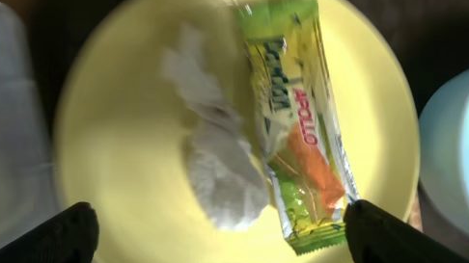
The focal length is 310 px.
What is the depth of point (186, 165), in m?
0.173
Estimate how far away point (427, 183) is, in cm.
18.0
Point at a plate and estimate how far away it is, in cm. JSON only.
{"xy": [125, 122], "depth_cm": 17.0}
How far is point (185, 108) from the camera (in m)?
0.177
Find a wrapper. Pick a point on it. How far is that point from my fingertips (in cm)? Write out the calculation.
Where the fingertips would meet: pixel (216, 218), depth: about 9.5 cm
Wrapper: pixel (310, 173), depth: about 16.9 cm
Forward = object depth - fingertip depth = 16.9 - 9.5 = 7.4 cm
Right of the fingertips: about 5.0 cm
Down from the fingertips: about 0.2 cm
Distance = sqrt(forward^2 + right^2 + down^2) = sqrt(7.4^2 + 5.0^2 + 0.2^2) = 8.9 cm
